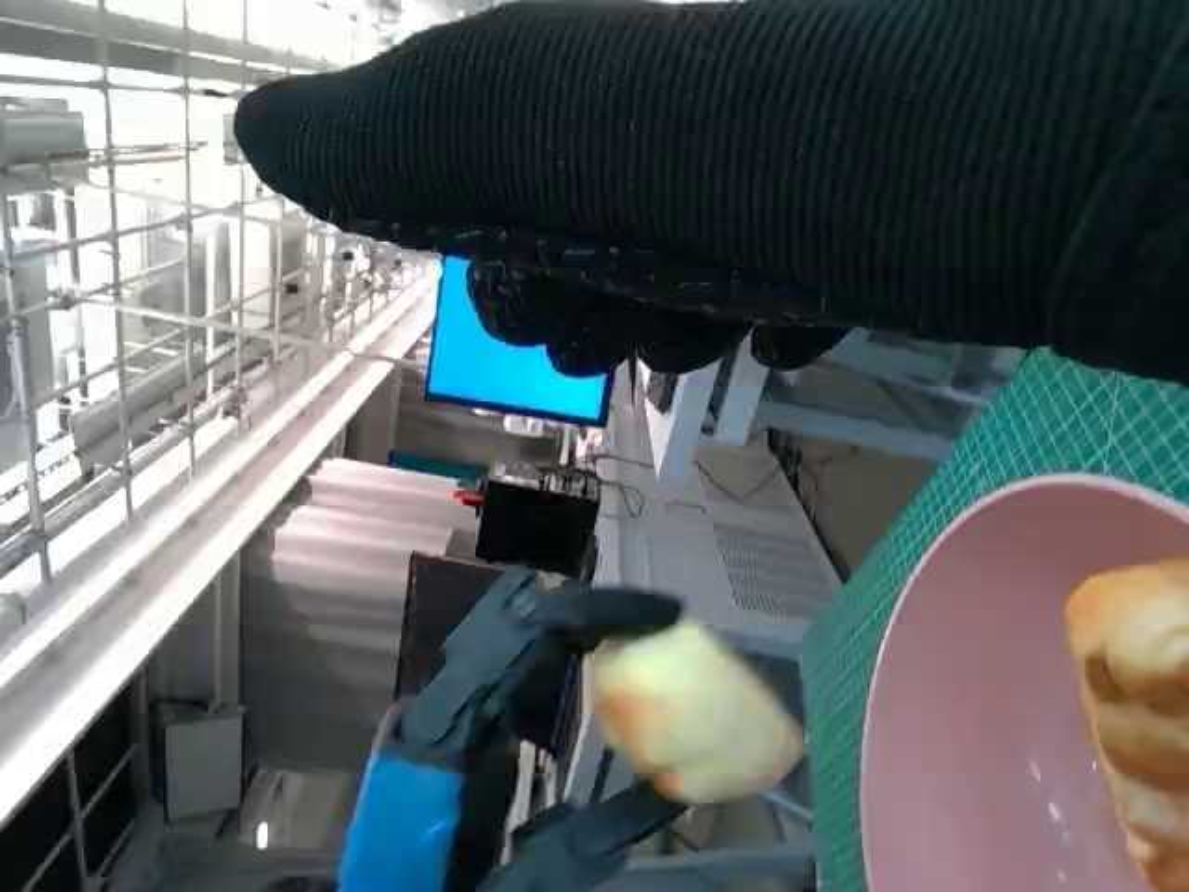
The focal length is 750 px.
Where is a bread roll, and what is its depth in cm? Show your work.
Position in the image: (682, 707)
Edge pixels: (621, 643), (758, 790)
Span in the image = √((758 - 621)² + (790 - 643)²) = 201 px
True span ≈ 6.4 cm
Distance = focal length · true span / span in the image = 750 · 6.4 / 201 = 23.9 cm
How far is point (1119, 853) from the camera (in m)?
0.237
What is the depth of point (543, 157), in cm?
7.0
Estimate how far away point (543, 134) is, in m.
0.070
